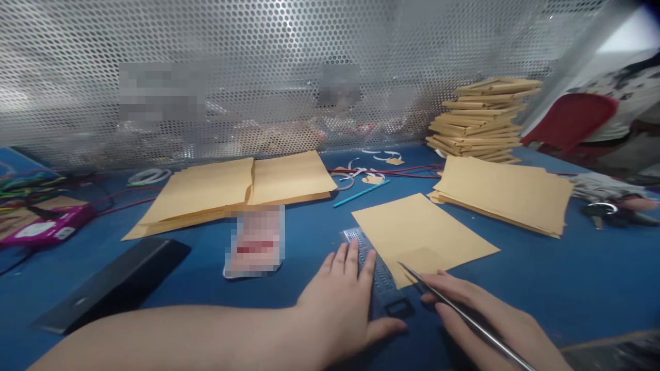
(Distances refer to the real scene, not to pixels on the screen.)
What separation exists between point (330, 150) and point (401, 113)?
1.205 feet

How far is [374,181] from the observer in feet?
1.43

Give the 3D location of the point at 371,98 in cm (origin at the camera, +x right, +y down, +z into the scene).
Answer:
(18.9, -63.2, 93.6)

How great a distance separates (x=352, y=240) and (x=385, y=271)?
0.08m

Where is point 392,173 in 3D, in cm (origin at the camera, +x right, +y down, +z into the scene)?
(15.0, -3.6, 45.7)

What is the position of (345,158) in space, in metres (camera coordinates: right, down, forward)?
(0.023, -0.108, 0.556)

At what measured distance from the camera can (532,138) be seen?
61.81 inches

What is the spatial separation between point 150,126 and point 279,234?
2.864 ft

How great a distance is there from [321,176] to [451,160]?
0.35 metres

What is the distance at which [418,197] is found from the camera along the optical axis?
1.224 feet

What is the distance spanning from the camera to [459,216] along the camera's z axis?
32.4cm

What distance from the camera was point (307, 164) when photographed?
50.9 cm

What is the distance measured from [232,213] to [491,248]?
18.42 inches

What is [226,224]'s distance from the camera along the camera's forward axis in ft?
1.12

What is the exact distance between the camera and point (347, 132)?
2.130 ft

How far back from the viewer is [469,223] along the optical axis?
308 mm

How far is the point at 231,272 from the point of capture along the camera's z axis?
0.24 m

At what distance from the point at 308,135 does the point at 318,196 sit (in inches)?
15.15
